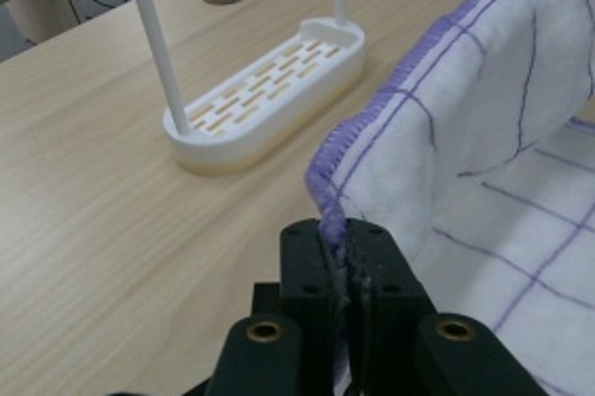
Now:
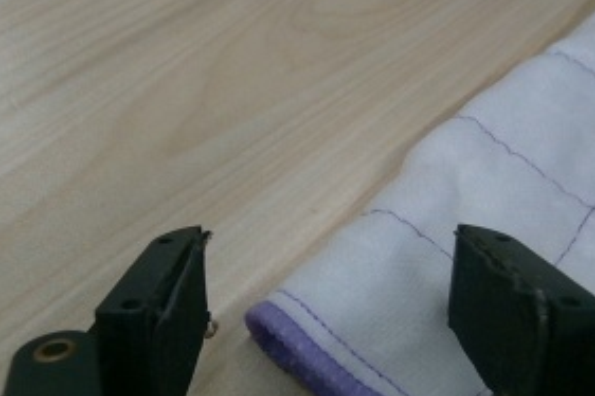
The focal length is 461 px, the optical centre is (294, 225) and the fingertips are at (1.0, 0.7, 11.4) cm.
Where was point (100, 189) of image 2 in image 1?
[166, 371]
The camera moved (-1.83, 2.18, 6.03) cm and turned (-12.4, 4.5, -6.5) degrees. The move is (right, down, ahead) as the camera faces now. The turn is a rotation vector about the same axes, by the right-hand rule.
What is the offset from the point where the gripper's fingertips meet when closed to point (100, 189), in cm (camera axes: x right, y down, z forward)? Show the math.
Match in image 1: (166, 371)
Lens distortion: small
Corrected for the turn = (166, 371) rotated by (12.4, -4.5, 6.5) degrees = (122, 252)
Shift in y = 252 - 189 = 63 px
Pixels from centre = 252 - 225 = 27 px
Depth = (focal length * move down - pixels from centre * move ahead) / shift = (461 * 2.18 - 27 * 6.03) / 63 = (1004.98 - 162.81) / 63 = 842.17 / 63 = 13.4 cm
Right of the camera = (x - centre x) * depth / focal length = (100 - 294) * 13.4 / 461 = -5.6 cm
Down from the camera = (y - centre y) * depth / focal length = (189 - 225) * 13.4 / 461 = -1.0 cm
Offset = (right, down, depth) - fingertips = (-5.6, -1.0, 13.4) - (1.0, 0.7, 11.4) = (-6.6, -1.7, 2.0) cm
If I closed now, would that point be between the fingertips? no
